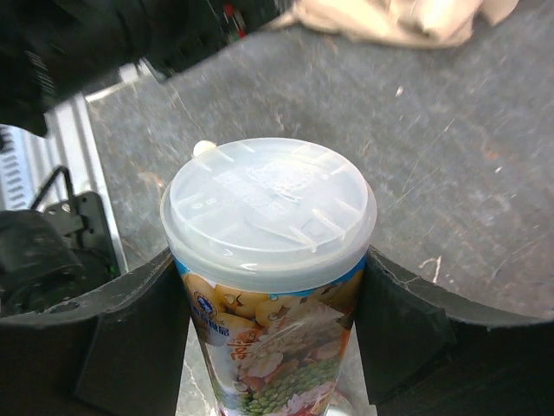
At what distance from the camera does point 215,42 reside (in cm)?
22.1

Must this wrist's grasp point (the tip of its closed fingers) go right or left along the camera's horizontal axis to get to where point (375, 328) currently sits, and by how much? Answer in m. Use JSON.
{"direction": "right", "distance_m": 0.033}

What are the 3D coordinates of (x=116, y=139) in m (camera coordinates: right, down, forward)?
(-0.203, -0.087, 0.426)

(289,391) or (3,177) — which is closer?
(289,391)

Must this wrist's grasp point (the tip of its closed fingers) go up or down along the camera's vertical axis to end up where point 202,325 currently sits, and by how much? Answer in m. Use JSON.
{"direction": "down", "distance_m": 0.021}

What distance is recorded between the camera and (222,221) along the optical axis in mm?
93

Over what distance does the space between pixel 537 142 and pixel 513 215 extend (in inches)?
3.62

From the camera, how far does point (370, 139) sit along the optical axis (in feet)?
1.311

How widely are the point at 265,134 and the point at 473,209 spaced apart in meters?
0.253

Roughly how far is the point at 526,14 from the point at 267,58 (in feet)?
1.067

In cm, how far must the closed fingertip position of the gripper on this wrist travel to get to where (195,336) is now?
26.8

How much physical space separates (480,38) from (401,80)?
114 mm

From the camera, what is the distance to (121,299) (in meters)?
0.082

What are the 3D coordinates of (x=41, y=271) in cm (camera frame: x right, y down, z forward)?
(-18.0, 4.8, 25.6)

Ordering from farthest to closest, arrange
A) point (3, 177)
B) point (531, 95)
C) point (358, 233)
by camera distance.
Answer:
point (3, 177) > point (531, 95) > point (358, 233)

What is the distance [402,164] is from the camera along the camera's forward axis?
39.0 cm

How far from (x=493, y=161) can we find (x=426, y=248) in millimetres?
129

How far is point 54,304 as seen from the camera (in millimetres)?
274

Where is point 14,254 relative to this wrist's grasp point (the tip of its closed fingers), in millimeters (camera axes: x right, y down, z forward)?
(-197, 17, 104)

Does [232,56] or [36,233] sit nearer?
[36,233]

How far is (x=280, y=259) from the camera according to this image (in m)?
0.087

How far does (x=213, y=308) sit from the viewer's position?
0.098 metres

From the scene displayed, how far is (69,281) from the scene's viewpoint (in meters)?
0.283

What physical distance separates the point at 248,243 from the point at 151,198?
34.9 cm

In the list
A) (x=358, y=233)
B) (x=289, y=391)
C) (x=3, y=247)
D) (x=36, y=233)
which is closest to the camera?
(x=358, y=233)

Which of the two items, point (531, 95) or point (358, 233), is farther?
point (531, 95)

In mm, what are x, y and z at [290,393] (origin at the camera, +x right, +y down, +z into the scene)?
(5, 73, 133)
